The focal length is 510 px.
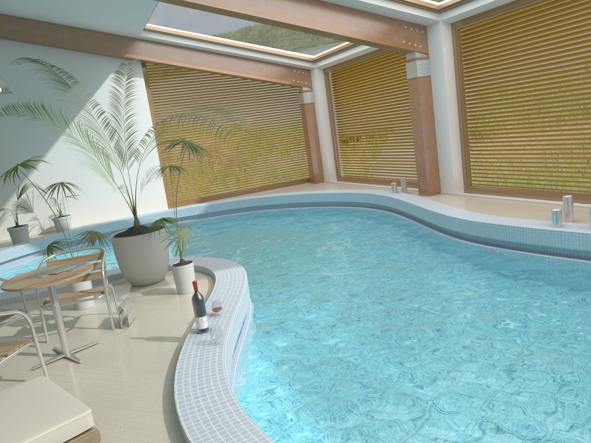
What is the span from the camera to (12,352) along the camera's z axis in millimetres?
3584

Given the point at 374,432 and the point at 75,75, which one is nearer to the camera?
the point at 374,432

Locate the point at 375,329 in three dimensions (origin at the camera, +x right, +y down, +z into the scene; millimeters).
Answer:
(723, 973, 4629)

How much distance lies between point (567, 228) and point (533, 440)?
11.8 feet

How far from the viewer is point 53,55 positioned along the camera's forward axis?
11.6 metres

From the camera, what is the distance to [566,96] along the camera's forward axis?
24.4 ft

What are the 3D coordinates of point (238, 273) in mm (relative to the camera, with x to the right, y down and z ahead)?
(-658, 592, 5868)

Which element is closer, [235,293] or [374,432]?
[374,432]

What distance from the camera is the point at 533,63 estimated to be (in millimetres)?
7850

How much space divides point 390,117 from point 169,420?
9641 millimetres

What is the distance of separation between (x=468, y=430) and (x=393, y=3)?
286 inches

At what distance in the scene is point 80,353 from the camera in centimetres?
435

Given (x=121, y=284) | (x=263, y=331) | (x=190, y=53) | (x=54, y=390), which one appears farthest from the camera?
(x=190, y=53)

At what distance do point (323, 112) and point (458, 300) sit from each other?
9426mm

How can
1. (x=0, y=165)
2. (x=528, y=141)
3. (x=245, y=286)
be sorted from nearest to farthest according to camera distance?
1. (x=245, y=286)
2. (x=528, y=141)
3. (x=0, y=165)

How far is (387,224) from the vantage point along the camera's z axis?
29.2 feet

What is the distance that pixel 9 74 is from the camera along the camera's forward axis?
11297mm

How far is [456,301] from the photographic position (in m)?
5.01

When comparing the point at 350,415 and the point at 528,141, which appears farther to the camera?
the point at 528,141

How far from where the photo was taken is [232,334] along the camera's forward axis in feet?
14.2

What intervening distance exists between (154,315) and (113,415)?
1.83 metres

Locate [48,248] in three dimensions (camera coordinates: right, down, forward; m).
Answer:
(-2.66, 0.29, 5.52)

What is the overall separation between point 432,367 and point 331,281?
2460mm
